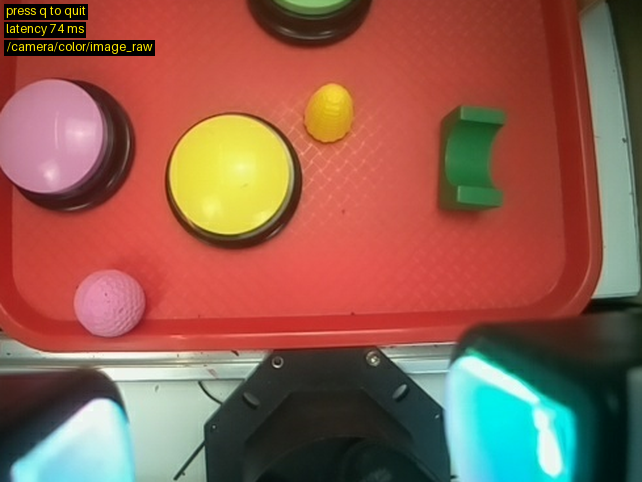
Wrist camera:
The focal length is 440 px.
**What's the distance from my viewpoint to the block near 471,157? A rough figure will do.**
From the lens, the block near 471,157 is about 29 cm away.

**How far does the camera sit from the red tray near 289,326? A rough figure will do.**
Looking through the camera, the red tray near 289,326 is about 28 cm away.

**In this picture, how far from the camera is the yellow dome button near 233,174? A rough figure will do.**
The estimated depth of the yellow dome button near 233,174 from the camera is 26 cm.

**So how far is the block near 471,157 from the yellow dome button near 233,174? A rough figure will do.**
Taking depth into account, the block near 471,157 and the yellow dome button near 233,174 are 16 cm apart.

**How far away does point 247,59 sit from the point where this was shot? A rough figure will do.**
Point 247,59 appears at a camera distance of 30 cm.

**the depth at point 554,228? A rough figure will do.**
As far as I can tell, point 554,228 is 31 cm from the camera.

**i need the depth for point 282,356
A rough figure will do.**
In this image, the depth of point 282,356 is roughly 28 cm.

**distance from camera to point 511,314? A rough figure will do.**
Point 511,314 has a depth from the camera of 30 cm.

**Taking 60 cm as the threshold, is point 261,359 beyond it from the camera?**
nope

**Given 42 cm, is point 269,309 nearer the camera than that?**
yep

